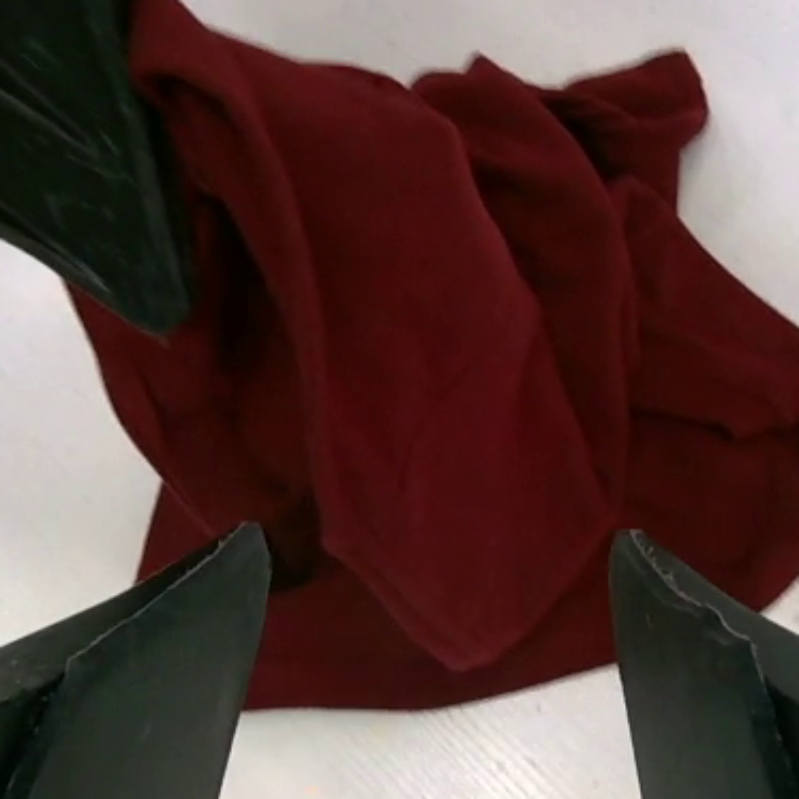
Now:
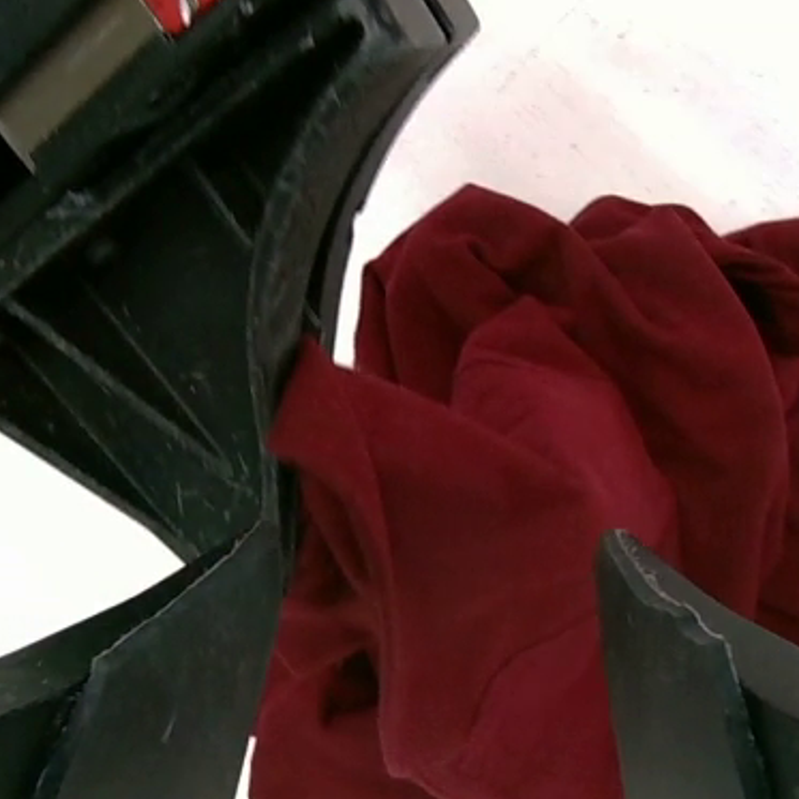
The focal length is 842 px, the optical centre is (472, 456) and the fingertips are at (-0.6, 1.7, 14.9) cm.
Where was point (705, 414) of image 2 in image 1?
[553, 237]
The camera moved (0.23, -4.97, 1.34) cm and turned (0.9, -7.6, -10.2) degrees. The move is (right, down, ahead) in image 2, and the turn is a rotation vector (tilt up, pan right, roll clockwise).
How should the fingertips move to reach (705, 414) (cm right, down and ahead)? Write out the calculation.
Same point in image 1: (553, 237)
Lens distortion: small
With the camera's turn undone = (553, 237) rotated by (-0.9, 7.6, 10.2) degrees = (704, 274)
Parallax in y = 274 - 414 = -140 px
Pixels from centre = 274 - 456 = -182 px
Depth = (focal length · move down - pixels from centre · move ahead) / parallax = (842 · (-4.97) - (-182) · 1.34) / (-140) = (-4184.74 - (-243.88)) / (-140) = -3940.86 / (-140) = 28.1 cm
Right of the camera = (x - centre x) · depth / focal length = (705 - 472) · 28.1 / 842 = 7.8 cm
Down from the camera = (y - centre y) · depth / focal length = (414 - 456) · 28.1 / 842 = -1.4 cm
From the fingertips = (right, down, depth) - fingertips = (7.8, -1.4, 28.1) - (-0.6, 1.7, 14.9) = (8.4, -3.1, 13.2) cm
Would the fingertips close on that exact spot? no
